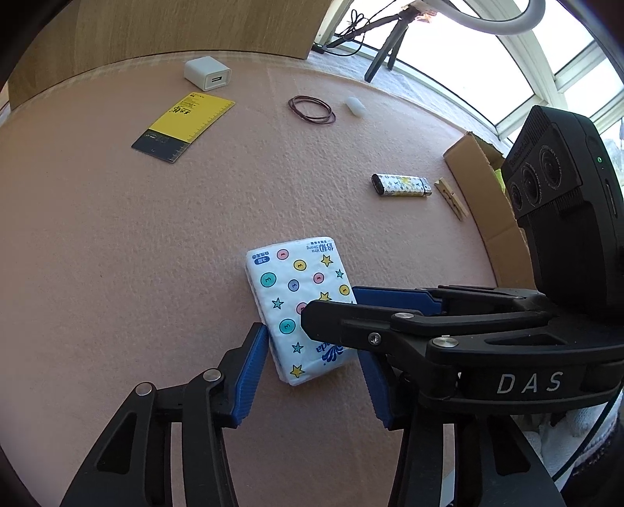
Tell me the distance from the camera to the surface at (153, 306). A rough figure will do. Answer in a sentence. The estimated depth of the surface at (153, 306) from the camera is 12 centimeters.
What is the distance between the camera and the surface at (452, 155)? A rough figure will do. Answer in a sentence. The surface at (452, 155) lies at roughly 29 centimeters from the camera.
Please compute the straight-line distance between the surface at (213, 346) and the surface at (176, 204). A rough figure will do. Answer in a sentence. The surface at (176, 204) lies at a distance from the surface at (213, 346) of about 10 centimeters.
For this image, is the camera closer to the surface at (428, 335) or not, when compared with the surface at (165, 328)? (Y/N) Y
